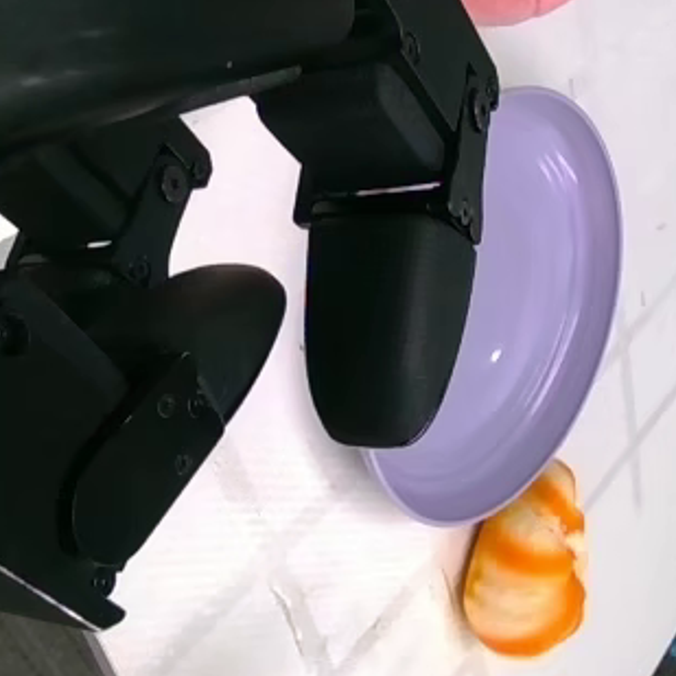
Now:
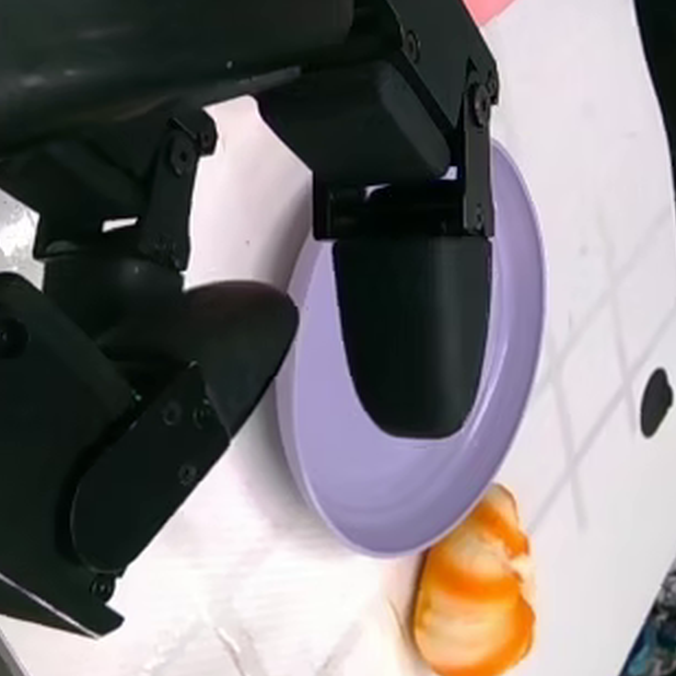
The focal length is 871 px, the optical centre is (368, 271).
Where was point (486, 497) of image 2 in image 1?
[546, 472]
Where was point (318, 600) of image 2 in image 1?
[371, 562]
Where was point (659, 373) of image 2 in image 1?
out of view
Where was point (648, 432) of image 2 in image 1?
out of view
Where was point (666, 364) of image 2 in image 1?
out of view
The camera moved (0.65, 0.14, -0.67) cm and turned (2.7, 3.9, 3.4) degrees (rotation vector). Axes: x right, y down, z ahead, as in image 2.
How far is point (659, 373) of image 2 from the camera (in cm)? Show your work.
Match in image 1: out of view, so can't triangulate
Depth ≈ 71.8 cm
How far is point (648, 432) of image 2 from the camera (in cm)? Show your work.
Match in image 1: out of view, so can't triangulate
Depth ≈ 71.8 cm
